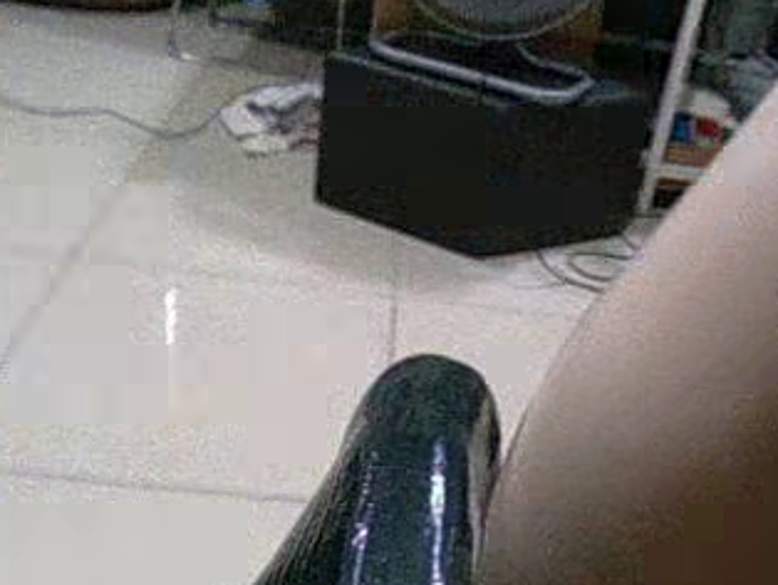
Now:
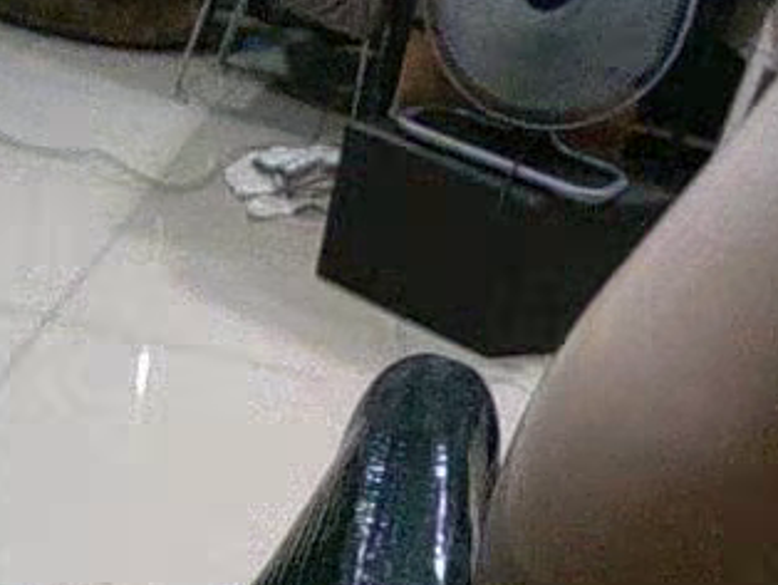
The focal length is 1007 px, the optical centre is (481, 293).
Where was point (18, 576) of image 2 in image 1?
[70, 470]
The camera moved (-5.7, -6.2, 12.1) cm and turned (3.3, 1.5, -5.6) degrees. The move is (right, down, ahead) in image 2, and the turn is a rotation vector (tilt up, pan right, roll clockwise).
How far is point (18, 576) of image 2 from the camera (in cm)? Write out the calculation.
Same point in image 1: (70, 470)
Lens distortion: small
Without the rotation = (70, 470) rotated by (-3.3, -1.5, 5.6) degrees = (16, 489)
Parallax in y = 489 - 576 = -87 px
Pixels from centre = 489 - 293 = 196 px
Depth = (focal length * move down - pixels from centre * move ahead) / parallax = (1007 * (-6.2) - 196 * 12.1) / (-87) = (-6243.4 - 2371.6) / (-87) = -8615 / (-87) = 99.0 cm
